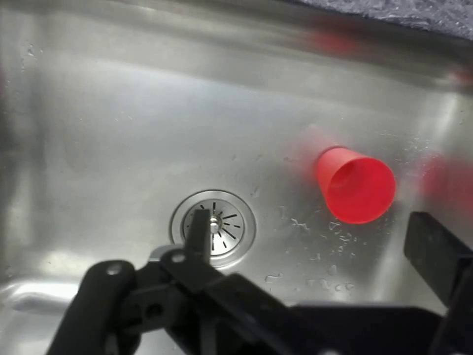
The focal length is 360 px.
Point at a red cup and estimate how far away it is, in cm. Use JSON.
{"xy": [354, 176], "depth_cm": 44.8}
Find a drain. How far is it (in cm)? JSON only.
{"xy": [232, 227], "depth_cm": 50.4}
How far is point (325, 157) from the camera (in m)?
0.46
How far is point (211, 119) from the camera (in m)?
0.45
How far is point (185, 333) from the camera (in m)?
0.11
